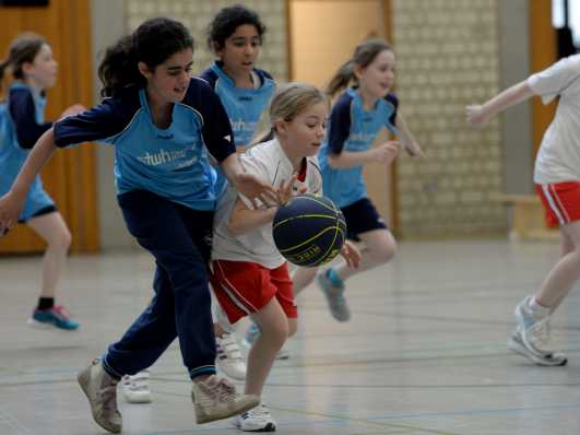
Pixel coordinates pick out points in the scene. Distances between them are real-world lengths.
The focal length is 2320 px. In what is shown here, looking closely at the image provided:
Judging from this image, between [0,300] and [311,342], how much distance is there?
5107mm

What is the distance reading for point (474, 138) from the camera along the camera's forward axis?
1054 inches

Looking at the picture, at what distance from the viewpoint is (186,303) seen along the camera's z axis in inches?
297

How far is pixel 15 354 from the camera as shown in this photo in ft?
38.0

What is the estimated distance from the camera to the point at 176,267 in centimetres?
760

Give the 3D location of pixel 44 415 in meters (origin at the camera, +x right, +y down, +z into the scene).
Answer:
(-0.89, 0.72, 8.38)

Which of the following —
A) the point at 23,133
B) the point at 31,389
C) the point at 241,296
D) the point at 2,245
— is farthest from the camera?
the point at 2,245

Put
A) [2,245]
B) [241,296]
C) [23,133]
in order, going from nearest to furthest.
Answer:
[241,296], [23,133], [2,245]

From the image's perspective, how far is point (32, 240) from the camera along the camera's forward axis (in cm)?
2391

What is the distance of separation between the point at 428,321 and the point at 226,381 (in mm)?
5882

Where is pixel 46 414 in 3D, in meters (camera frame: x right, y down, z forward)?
(-0.89, 0.72, 8.42)

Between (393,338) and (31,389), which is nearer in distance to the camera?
(31,389)

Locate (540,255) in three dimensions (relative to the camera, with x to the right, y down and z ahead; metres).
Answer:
(2.26, 0.34, 20.93)

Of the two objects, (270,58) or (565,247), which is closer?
(565,247)

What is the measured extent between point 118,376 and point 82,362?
295 cm

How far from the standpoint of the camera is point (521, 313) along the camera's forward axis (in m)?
10.6

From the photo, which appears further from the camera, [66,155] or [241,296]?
[66,155]

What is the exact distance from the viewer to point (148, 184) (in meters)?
7.89

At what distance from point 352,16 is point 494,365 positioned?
17588 millimetres

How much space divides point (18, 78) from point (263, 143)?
16.2ft

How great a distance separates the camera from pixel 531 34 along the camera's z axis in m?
26.5

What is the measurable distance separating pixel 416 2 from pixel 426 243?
3.08m

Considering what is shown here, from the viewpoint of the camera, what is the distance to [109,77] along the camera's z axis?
7.77 meters
